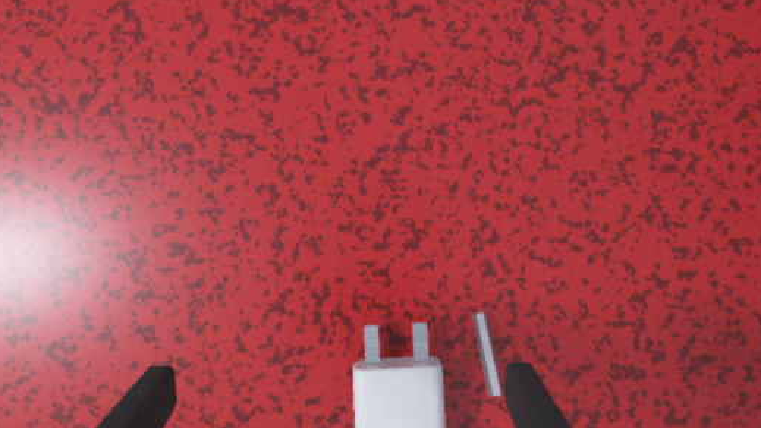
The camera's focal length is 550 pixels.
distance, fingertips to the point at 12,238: 0.201 m.
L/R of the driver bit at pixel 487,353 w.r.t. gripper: Right.
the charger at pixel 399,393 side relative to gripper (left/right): Right.
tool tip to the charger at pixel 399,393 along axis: 0.072 m.
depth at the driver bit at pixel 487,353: 0.255 m.
